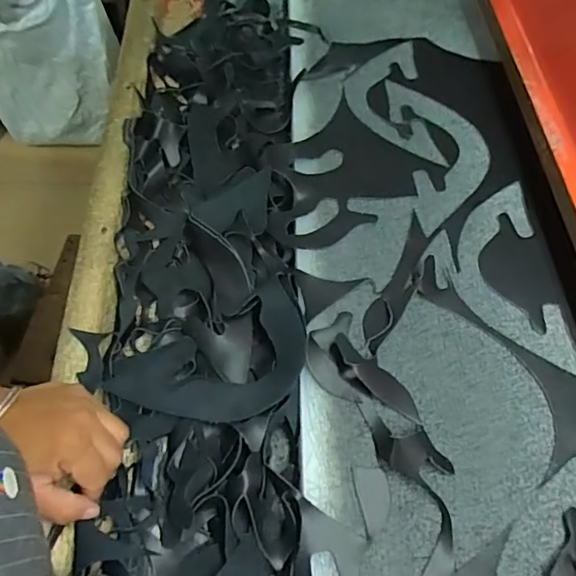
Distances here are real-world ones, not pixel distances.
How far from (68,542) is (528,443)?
1.348 feet

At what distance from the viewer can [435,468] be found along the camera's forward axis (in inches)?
18.27

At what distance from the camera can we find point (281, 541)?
1.458 feet

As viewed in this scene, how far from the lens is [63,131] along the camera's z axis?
5.491ft

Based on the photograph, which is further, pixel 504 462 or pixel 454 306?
pixel 454 306

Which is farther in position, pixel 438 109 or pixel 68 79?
pixel 68 79

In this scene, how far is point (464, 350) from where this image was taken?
0.53m

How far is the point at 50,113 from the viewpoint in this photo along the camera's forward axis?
1626mm

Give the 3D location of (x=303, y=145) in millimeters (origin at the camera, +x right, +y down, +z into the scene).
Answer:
(20, -179, 647)

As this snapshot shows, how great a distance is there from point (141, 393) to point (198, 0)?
593 mm

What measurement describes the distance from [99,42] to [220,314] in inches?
52.15

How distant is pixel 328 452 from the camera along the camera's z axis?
1.530 feet

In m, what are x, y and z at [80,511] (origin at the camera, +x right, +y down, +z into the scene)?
(-0.159, 0.172, 0.395)

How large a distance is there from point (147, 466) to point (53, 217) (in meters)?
1.46

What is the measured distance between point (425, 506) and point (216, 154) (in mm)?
457

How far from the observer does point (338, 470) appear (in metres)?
0.46

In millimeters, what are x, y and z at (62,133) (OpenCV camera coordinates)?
(-733, -504, 1675)

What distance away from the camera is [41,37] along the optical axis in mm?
1388

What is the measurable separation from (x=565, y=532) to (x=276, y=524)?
0.820 ft

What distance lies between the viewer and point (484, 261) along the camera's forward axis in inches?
22.97

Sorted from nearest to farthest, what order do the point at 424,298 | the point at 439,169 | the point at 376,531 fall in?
1. the point at 376,531
2. the point at 424,298
3. the point at 439,169

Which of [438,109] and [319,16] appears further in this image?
[319,16]

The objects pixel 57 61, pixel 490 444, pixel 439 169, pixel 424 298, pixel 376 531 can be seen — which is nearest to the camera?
pixel 376 531
